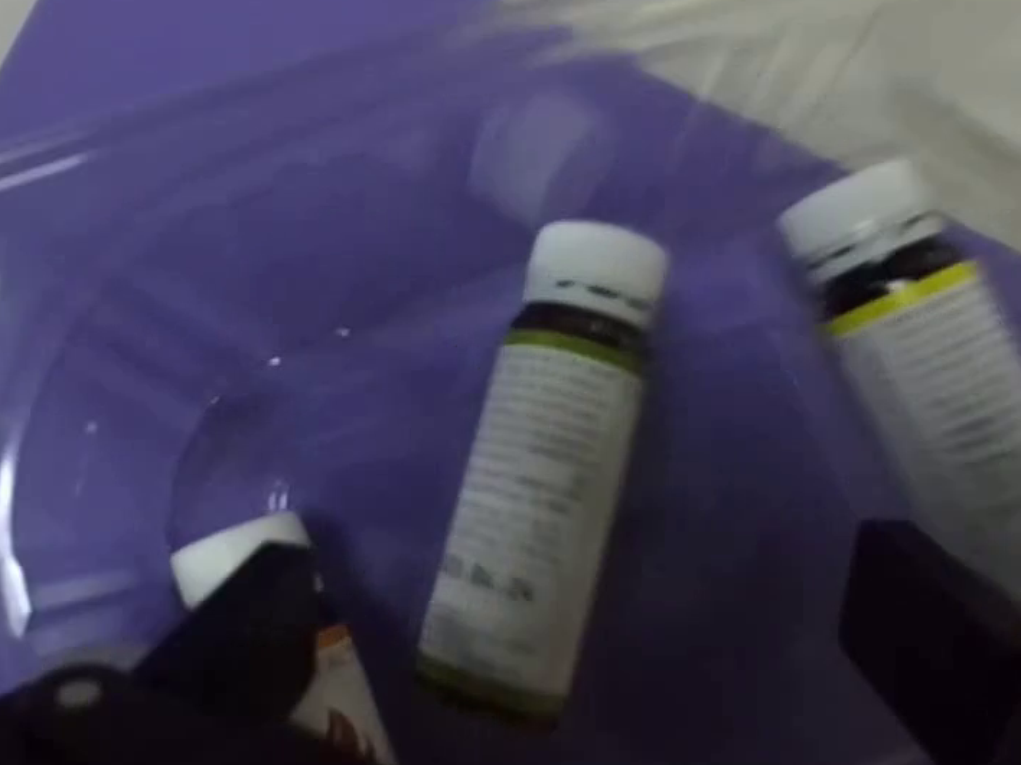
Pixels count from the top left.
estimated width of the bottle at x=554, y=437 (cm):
2.4
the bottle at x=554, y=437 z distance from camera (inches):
6.4
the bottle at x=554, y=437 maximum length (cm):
7.9
